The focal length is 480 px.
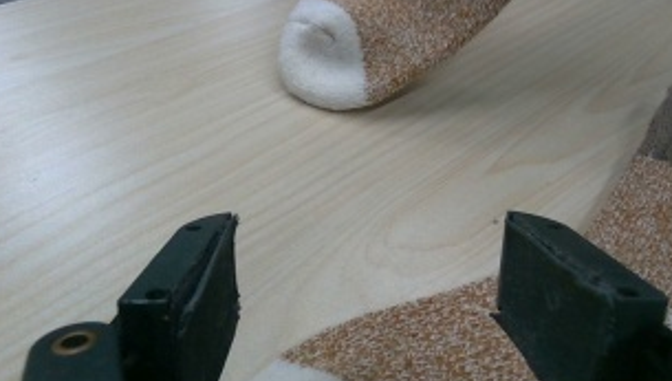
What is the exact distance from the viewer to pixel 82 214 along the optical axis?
0.669 feet

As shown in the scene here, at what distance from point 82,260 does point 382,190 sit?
0.13 metres

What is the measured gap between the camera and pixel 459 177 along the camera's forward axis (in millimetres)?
231

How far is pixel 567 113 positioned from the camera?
273 mm

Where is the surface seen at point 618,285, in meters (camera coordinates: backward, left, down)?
(-0.070, -0.042, 0.014)

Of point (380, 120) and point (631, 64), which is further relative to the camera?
point (631, 64)

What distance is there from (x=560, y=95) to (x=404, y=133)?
0.11 metres

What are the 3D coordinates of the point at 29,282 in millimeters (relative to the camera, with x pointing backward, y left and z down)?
(-179, 117, 35)

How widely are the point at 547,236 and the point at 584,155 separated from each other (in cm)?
18.5

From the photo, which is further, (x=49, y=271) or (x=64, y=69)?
(x=64, y=69)

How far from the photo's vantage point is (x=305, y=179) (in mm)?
226

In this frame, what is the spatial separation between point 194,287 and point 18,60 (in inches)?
11.18

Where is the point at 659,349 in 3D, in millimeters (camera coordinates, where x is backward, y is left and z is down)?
(-68, -47, 23)

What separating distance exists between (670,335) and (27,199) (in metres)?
0.23

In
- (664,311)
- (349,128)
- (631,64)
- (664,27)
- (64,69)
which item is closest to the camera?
(664,311)

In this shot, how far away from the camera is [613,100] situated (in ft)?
0.94

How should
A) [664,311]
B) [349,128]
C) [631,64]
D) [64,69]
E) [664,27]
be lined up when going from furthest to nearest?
[664,27] → [631,64] → [64,69] → [349,128] → [664,311]

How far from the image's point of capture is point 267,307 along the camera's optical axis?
177 mm

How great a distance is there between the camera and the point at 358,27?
243mm

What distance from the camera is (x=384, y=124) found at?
258 millimetres

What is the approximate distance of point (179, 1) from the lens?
352 mm

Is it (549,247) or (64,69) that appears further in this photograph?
(64,69)

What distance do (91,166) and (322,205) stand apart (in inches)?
4.43
